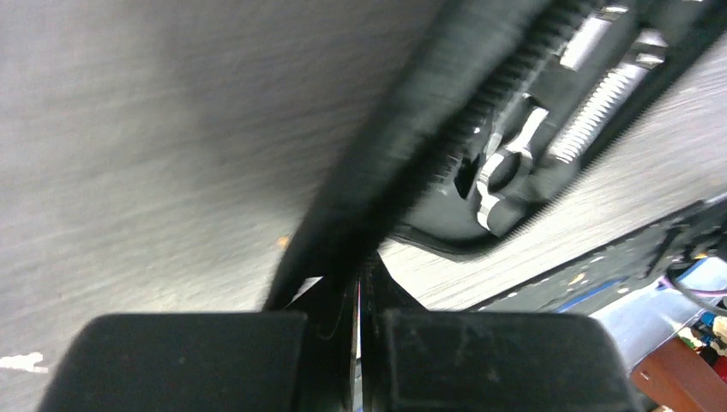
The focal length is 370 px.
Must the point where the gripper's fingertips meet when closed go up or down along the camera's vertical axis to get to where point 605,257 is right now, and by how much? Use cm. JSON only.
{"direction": "down", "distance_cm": 2.3}

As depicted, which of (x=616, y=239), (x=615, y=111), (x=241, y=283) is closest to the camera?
(x=241, y=283)

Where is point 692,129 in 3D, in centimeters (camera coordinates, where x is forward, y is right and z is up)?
(23.6, 21.1, 5.0)

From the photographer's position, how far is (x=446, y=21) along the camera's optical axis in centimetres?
11.7

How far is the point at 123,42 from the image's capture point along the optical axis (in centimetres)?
8.6

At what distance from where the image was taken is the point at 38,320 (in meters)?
0.119

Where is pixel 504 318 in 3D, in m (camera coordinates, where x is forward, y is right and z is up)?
(0.034, 0.013, -0.010)

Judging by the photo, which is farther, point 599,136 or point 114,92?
point 599,136

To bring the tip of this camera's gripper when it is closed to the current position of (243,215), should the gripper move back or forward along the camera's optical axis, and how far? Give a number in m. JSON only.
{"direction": "back", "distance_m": 0.020}

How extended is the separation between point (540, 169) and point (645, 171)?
0.119 m

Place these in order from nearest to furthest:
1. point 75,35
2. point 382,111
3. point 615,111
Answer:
point 75,35
point 382,111
point 615,111

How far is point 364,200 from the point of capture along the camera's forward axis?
0.145 metres

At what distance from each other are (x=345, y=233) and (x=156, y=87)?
8.2 cm

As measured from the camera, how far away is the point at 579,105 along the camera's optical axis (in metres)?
0.161

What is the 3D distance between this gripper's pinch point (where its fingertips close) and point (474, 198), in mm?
64

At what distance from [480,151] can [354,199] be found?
0.058 m

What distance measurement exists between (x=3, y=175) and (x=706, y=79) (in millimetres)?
312

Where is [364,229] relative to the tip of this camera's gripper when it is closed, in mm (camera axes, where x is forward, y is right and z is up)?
(4, 4, 9)

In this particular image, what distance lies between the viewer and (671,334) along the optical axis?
67.4 cm

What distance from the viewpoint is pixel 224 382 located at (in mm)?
30

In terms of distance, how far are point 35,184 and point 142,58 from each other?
1.76 inches

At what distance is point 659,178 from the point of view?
260 mm

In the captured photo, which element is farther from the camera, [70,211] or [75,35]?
[70,211]

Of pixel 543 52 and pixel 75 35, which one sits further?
pixel 543 52

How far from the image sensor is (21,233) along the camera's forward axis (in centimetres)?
10.2

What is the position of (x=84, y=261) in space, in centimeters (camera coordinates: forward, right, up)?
(11.4, -8.7, -1.7)

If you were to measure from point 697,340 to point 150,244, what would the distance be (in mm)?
914
